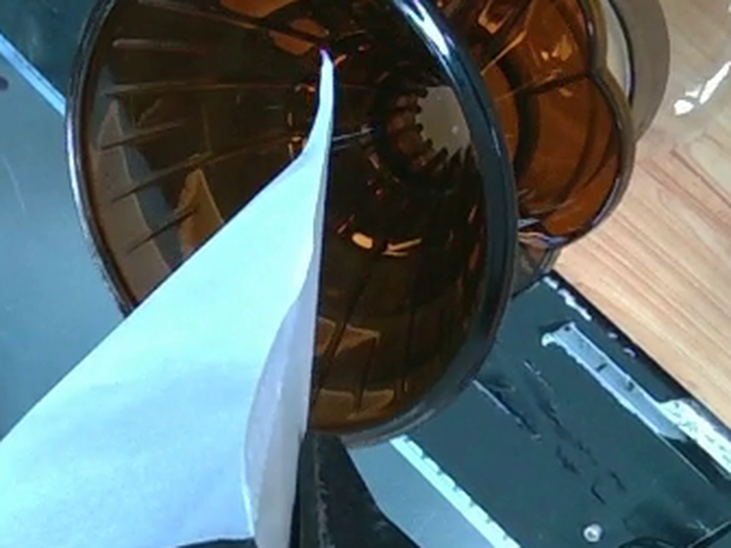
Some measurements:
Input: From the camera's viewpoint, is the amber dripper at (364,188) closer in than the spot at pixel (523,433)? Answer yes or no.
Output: yes
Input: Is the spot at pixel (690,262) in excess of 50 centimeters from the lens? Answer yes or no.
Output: no
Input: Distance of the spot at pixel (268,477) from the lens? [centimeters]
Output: about 11.3 centimeters
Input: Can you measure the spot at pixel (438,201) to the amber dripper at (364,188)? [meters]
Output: about 0.019 meters
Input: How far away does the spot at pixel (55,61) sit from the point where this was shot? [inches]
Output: about 19.8 inches
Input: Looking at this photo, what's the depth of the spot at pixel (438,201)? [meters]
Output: about 0.237 meters
